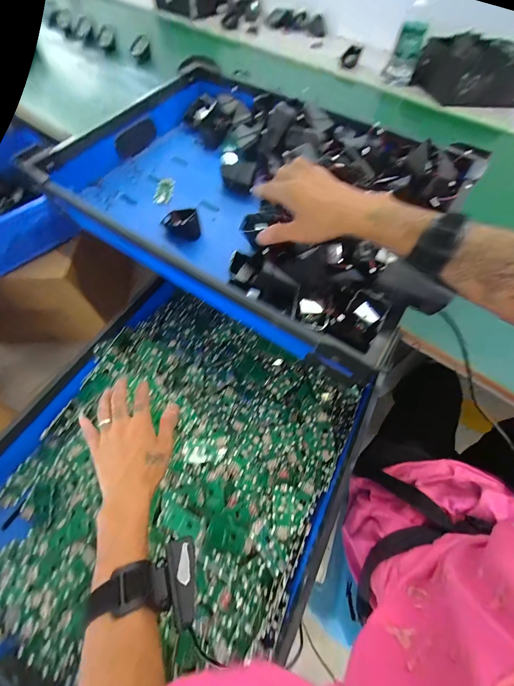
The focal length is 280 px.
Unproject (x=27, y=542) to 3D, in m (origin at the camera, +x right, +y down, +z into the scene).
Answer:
(-0.312, 0.271, 0.375)

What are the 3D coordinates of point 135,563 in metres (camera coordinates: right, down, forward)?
(-0.115, 0.207, 0.260)

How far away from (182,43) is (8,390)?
5.011 feet

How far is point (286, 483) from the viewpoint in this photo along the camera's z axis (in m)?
0.415

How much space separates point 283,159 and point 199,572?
2.113ft

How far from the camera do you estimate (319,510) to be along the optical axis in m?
0.400

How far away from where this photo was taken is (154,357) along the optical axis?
1.587ft

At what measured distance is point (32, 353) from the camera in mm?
1117

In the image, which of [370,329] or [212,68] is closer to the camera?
[370,329]

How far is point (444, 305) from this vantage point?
282 mm

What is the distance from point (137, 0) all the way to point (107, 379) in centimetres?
155.5

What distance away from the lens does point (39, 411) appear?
0.535m

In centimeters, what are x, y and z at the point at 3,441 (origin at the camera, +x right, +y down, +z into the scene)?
(-44.4, 17.1, 48.3)

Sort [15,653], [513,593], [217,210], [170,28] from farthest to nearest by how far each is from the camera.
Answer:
[170,28] > [217,210] > [15,653] > [513,593]

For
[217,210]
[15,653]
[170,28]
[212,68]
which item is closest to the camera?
[15,653]

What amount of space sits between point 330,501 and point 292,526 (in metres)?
0.067

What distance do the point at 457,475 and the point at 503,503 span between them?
0.067 metres

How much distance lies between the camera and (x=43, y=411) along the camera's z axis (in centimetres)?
54.0

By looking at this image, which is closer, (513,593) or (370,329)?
(513,593)

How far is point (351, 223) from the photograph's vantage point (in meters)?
0.307

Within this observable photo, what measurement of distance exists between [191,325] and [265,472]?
0.955 feet

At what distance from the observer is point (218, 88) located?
0.596m

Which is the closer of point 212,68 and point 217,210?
point 217,210
